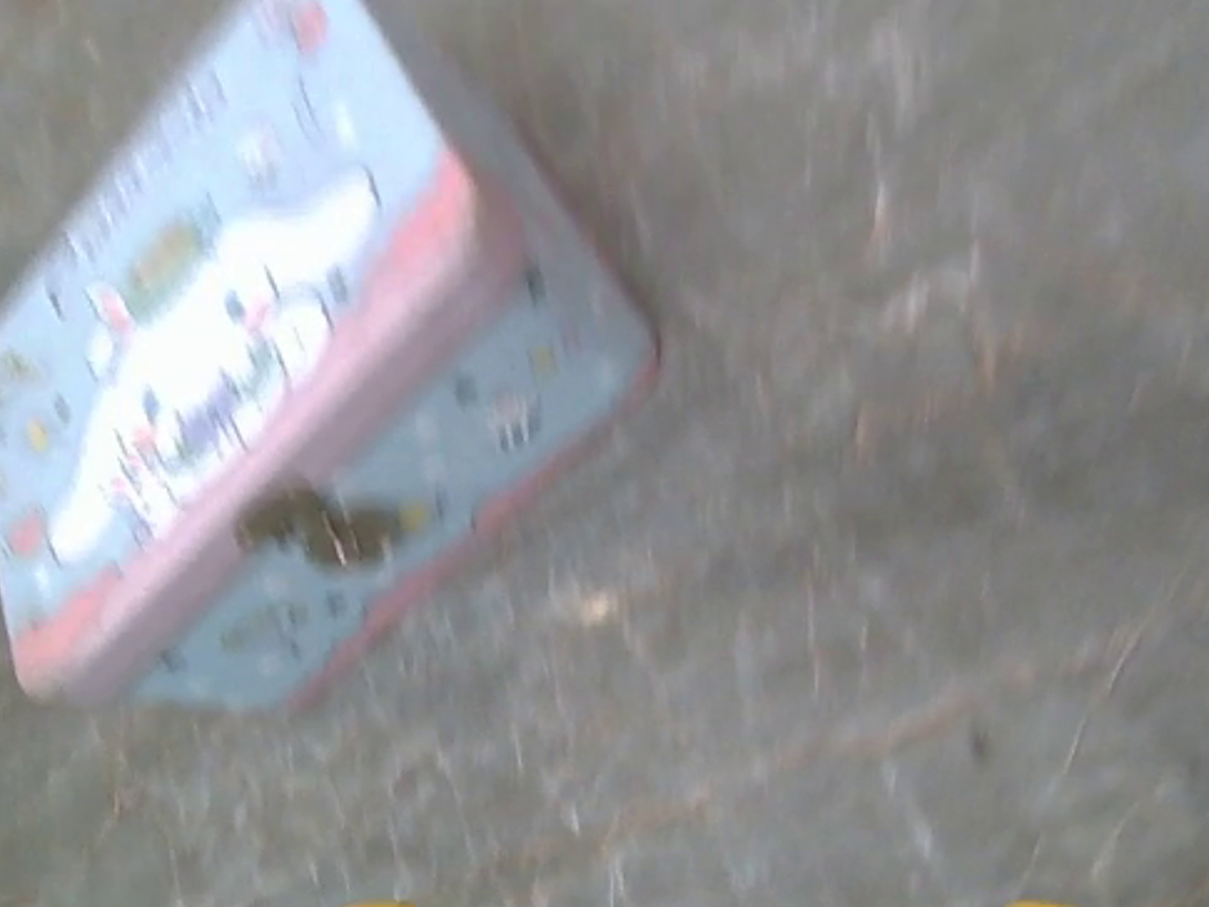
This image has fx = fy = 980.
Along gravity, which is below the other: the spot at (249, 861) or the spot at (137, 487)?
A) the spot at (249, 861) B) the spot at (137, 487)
A
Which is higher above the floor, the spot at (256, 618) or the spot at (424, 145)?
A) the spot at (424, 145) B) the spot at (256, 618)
A
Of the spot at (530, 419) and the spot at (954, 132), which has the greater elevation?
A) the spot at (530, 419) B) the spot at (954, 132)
A
